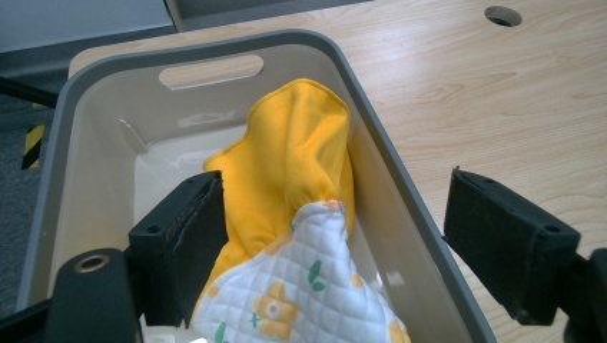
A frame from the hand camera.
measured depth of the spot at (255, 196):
20.0 cm
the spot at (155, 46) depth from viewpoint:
37.3 cm
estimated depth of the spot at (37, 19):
111.9 cm
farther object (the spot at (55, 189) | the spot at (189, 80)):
the spot at (189, 80)
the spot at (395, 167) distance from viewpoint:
18.0 cm
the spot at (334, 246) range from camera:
15.0 cm
